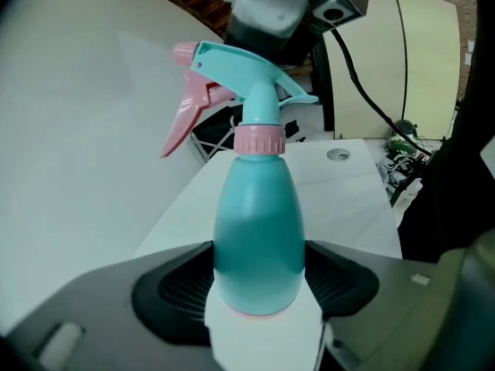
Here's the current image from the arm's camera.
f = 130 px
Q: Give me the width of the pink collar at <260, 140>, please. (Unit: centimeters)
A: About 1.5 centimeters.
